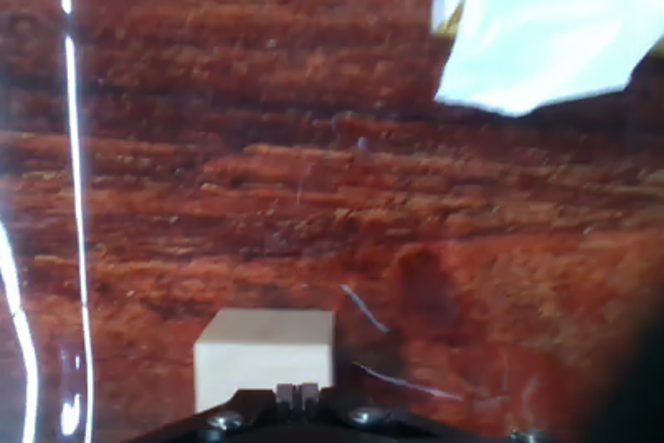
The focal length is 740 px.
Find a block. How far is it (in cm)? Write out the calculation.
Pixel: (263, 347)
Edges: (195, 360), (332, 360)
Size in pixels = 332 − 195 = 137 px
Physical size ≈ 5.8 cm
Distance = focal length × physical size ÷ size in pixels = 740 × 5.8 ÷ 137 = 31.3 cm
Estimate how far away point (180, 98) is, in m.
0.366
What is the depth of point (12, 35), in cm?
36.8
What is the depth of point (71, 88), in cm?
36.8
